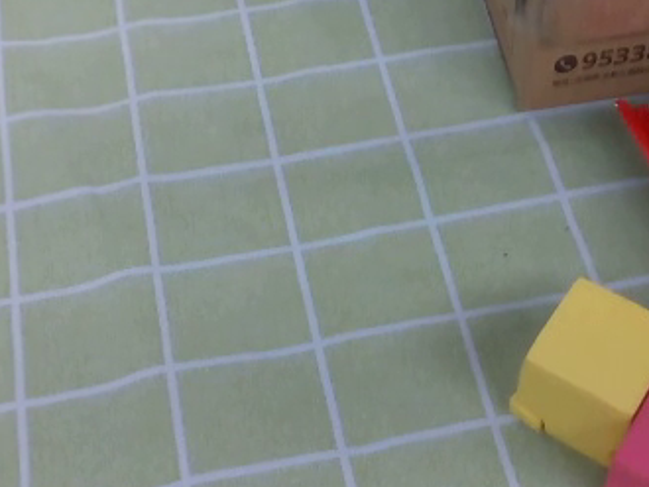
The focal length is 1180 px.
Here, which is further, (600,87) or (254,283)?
(600,87)

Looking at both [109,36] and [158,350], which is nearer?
[158,350]

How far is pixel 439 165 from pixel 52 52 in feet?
0.533

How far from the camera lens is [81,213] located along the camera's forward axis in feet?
1.403

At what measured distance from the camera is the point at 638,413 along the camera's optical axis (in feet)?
1.085

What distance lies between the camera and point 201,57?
0.471 meters

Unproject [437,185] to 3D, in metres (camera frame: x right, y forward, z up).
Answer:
(0.041, 0.426, 0.021)

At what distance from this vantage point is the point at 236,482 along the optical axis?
1.188ft

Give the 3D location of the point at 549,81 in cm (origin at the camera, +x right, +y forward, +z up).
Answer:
(8.2, 42.9, 5.9)

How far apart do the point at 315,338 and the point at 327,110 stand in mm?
101

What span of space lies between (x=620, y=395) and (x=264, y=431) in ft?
0.363

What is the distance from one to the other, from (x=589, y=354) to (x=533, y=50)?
0.124 m

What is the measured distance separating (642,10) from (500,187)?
78 millimetres

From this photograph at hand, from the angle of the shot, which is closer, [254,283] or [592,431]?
[592,431]

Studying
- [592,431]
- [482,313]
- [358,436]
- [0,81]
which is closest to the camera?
[592,431]

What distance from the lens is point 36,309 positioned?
0.404m

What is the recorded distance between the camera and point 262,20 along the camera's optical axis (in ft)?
1.578

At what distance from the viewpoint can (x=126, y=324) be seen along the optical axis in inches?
15.68

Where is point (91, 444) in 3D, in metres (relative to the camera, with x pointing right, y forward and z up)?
(-0.072, 0.373, -0.063)

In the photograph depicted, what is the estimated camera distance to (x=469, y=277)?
0.402m

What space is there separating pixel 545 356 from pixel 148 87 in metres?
0.202

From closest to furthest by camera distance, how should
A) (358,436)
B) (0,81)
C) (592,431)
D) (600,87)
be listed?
(592,431), (358,436), (600,87), (0,81)

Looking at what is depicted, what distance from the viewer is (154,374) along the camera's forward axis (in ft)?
1.268
